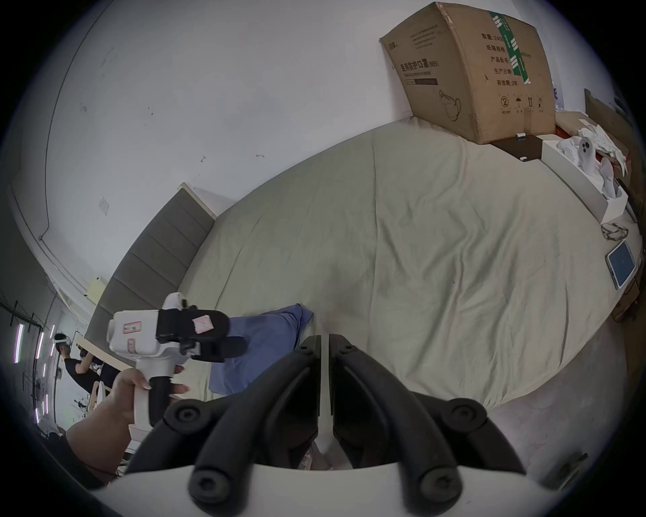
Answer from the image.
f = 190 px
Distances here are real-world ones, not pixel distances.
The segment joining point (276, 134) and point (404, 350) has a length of 1151 millimeters.
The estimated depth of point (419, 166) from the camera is 472 millimeters.
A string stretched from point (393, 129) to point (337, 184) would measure 505 millimeters.
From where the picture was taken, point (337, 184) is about 615 millimeters away.
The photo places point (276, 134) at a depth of 923 millimeters.
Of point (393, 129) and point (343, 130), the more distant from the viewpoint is point (343, 130).
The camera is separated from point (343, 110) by 832 millimeters.
